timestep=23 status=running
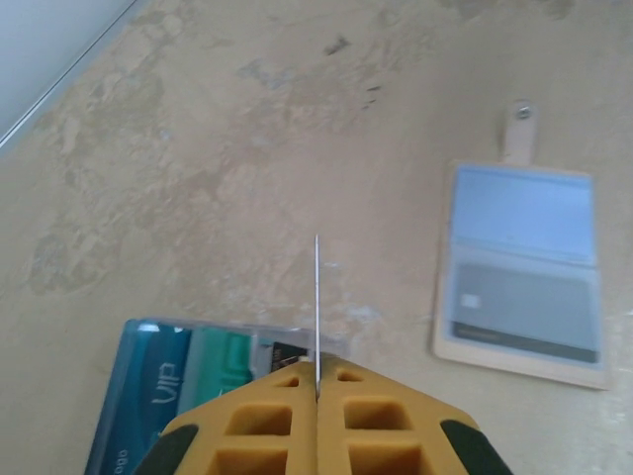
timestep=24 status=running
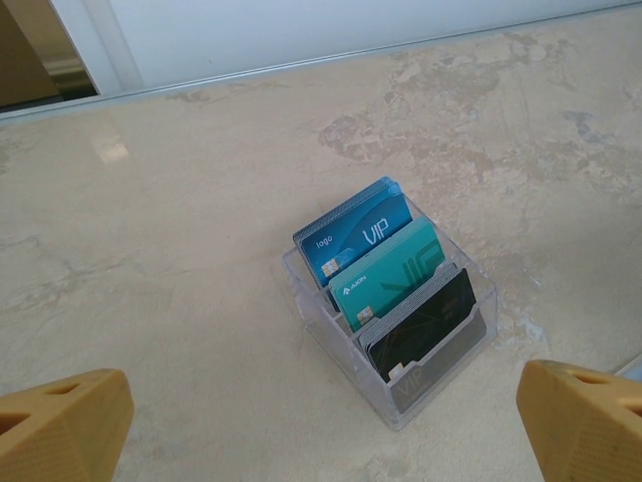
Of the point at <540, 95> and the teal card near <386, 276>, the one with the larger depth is the point at <540, 95>.
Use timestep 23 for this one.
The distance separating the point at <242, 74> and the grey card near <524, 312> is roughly 339 mm.
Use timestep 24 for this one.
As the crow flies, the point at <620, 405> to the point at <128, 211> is 382 mm.
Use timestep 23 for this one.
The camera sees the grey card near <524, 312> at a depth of 254 mm.
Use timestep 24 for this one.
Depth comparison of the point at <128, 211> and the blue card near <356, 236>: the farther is the point at <128, 211>.
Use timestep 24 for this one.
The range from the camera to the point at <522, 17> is 654 mm.
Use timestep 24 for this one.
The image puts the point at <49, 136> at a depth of 443 mm.
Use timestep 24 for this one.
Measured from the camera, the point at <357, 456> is 238 mm away.
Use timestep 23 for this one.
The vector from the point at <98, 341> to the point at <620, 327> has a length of 364 mm.
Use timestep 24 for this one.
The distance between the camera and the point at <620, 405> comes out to 69 mm.
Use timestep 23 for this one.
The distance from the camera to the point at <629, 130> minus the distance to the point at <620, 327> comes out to 63 mm.
